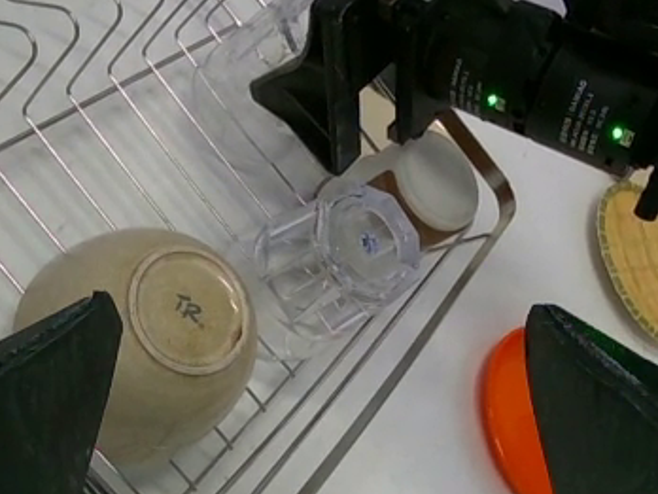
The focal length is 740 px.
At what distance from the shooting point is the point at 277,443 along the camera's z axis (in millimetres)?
435

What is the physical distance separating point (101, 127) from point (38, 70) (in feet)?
0.155

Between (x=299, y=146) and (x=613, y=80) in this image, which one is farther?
(x=299, y=146)

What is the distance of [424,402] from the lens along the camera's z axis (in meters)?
0.513

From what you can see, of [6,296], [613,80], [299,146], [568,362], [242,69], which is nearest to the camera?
[568,362]

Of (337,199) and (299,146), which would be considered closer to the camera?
(337,199)

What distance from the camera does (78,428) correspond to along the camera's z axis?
0.430 feet

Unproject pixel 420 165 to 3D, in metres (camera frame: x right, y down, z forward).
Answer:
(0.053, -0.047, 0.428)

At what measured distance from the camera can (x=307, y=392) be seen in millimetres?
460

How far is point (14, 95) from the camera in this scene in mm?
418

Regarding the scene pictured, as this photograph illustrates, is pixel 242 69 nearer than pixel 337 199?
No

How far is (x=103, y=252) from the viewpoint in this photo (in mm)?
334

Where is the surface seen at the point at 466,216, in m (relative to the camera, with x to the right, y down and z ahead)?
(0.081, -0.018, 0.437)

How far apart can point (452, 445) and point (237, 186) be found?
0.231m

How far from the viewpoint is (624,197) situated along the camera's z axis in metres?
0.756

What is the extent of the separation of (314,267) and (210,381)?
0.259 ft

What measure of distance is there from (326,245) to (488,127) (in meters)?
0.373

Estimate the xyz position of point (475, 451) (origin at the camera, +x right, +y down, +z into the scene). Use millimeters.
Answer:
(104, 144, 523)

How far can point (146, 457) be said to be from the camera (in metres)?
0.344

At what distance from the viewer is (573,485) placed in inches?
4.69

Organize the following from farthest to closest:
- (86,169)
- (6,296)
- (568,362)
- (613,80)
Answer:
(86,169)
(6,296)
(613,80)
(568,362)

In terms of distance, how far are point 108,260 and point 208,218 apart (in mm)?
140

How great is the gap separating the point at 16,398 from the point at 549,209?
0.642 meters
